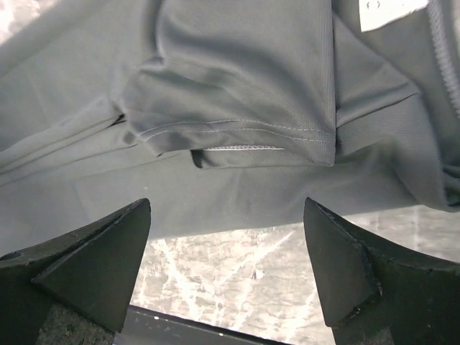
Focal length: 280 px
Measured along the approach axis, the fingertips are short of the grey cloth @ [203, 75] by 98 mm.
To bring the tool in line with the grey cloth @ [203, 75], nudge it left.
